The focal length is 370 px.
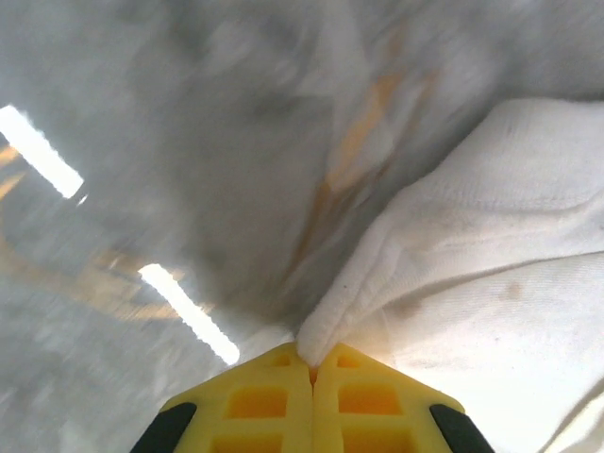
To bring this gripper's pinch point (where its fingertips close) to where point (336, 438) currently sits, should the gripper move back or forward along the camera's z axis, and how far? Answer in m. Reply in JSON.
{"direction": "back", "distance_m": 0.039}

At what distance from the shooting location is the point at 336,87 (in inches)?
2.77

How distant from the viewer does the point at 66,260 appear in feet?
0.25

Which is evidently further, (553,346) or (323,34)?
(553,346)

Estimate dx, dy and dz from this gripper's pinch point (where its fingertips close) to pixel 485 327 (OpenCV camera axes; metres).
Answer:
(0.051, -0.006, 0.014)

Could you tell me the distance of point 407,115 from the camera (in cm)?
7.6

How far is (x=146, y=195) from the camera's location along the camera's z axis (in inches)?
2.89

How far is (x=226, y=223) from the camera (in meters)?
0.08

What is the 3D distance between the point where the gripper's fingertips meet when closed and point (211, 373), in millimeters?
30

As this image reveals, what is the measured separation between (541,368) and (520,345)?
0.02m

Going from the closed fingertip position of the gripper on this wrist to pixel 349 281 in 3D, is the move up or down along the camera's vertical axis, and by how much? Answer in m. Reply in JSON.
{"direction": "up", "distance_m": 0.022}

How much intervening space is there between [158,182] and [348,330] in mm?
57

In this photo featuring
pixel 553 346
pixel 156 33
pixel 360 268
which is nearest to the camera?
pixel 156 33

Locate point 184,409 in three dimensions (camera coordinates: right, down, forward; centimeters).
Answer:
(-2.1, 3.1, 6.2)

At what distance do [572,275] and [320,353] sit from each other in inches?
3.06

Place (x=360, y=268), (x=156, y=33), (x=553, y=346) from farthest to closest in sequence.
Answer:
(x=553, y=346), (x=360, y=268), (x=156, y=33)

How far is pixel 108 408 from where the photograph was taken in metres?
0.10

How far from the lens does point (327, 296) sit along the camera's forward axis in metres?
0.09

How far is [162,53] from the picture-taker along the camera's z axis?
62 millimetres

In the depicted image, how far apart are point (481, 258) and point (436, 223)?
0.061 feet

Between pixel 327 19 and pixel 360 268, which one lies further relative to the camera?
pixel 360 268

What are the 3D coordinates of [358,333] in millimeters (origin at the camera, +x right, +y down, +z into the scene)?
(14, 28, 97)

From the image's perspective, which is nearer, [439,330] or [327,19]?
[327,19]

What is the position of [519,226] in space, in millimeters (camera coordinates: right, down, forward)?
(52, 0, 90)

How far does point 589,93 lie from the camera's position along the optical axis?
0.08 meters

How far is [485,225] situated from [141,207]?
7.7 centimetres

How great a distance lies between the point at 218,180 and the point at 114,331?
0.154 feet
